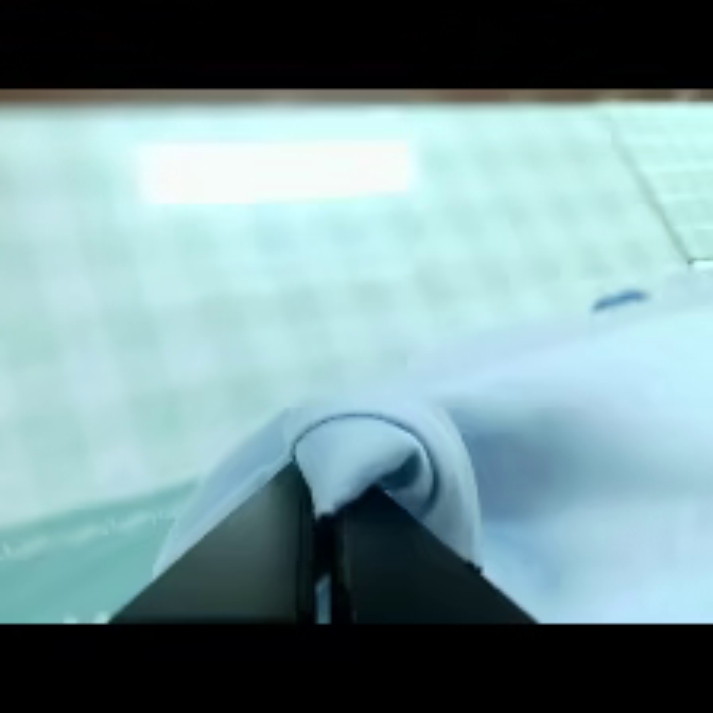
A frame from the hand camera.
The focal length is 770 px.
Input: What is the depth value of the spot at x=211, y=374? Report lengths in inches. Round it. Answer in a sentence.
Output: Relative to the camera, the spot at x=211, y=374 sits at a depth of 24 inches.
Input: How far from the camera would you say the spot at x=453, y=227 is? Report lengths in inches. Round it. Tell me briefly.
Output: The spot at x=453, y=227 sits 32 inches from the camera.
Input: Which is nearer in depth, the spot at x=93, y=364 or the spot at x=650, y=205? Answer in a sentence.
Output: Between the spot at x=93, y=364 and the spot at x=650, y=205, the lens is nearest to the spot at x=93, y=364.
Input: I need the actual distance from the spot at x=259, y=240 to the spot at x=93, y=364, not the on-screen one. Report lengths in inches. Round it. Answer in a sentence.
Output: The distance separating the spot at x=259, y=240 and the spot at x=93, y=364 is roughly 8 inches.
Input: Depth reading at the spot at x=459, y=128? Report lengths in inches. Round it. Tell me briefly.
Output: The scene depth at the spot at x=459, y=128 is 34 inches.
Input: what is distance of the spot at x=552, y=154 to the camera
Report lengths in inches. Round it. Answer in a sentence.
Output: The spot at x=552, y=154 appears at a camera distance of 36 inches.
Input: the depth at the spot at x=259, y=240? Report lengths in inches. Round it. Tell me briefly.
Output: The scene depth at the spot at x=259, y=240 is 27 inches.
